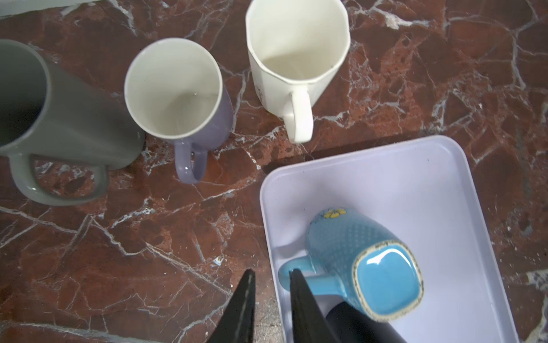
<question>For the white mug at x=297, y=32, the stationary target, which direction must the handle at x=191, y=174 be moved horizontally in the image?
(A) left
(B) right</question>
<answer>B</answer>
<question>Should the gripper go down or up in the frame to widen its gap from the white mug at x=297, y=32?
(A) up
(B) down</question>
<answer>B</answer>
<question>Looking at the picture, is the handle at x=191, y=174 down or up from the white mug at x=297, y=32? Just say which.
(A) down
(B) up</question>
<answer>A</answer>
